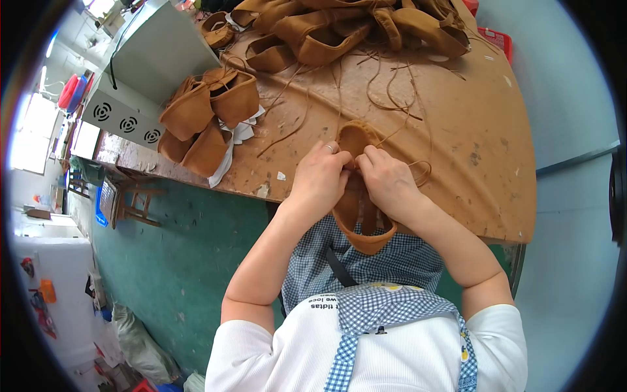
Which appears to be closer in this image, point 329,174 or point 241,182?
point 329,174

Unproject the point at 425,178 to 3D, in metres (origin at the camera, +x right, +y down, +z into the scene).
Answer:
(0.199, -0.035, 0.335)

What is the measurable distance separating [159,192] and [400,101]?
1.62 m

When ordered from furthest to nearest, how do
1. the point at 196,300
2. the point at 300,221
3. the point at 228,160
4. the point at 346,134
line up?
the point at 196,300 → the point at 228,160 → the point at 346,134 → the point at 300,221

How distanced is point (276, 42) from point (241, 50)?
0.429ft

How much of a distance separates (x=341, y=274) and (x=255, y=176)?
261mm

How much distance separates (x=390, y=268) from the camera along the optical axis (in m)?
0.39

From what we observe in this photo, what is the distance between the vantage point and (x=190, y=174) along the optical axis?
1.325ft

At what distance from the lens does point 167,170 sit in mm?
414

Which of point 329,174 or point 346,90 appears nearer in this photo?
point 329,174

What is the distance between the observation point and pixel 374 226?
1.147 ft

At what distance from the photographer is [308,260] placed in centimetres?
46.8

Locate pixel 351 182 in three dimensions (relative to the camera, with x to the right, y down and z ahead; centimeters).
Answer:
(6.0, -2.5, 35.5)

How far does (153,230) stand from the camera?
1180 millimetres

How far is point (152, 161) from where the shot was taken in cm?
42.7

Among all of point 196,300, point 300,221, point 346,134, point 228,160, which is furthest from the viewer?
point 196,300

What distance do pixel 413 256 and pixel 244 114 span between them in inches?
18.38

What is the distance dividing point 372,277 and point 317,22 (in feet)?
1.80

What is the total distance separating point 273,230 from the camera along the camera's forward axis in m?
0.27

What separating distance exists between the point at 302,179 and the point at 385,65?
341mm

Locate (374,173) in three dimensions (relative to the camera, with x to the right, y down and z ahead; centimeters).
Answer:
(8.1, -3.3, 27.9)

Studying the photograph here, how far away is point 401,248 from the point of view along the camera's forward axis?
0.42 meters

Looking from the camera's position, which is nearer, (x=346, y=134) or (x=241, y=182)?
(x=346, y=134)
